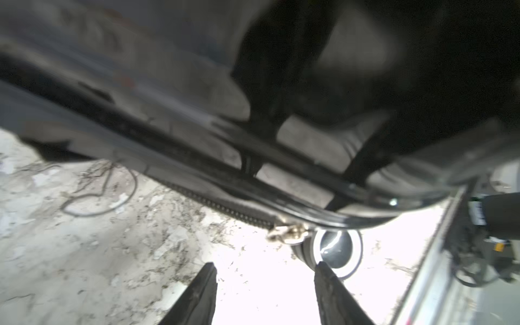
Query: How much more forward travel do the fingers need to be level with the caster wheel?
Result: 55 millimetres
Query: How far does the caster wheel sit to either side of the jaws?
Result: Right by 48 millimetres
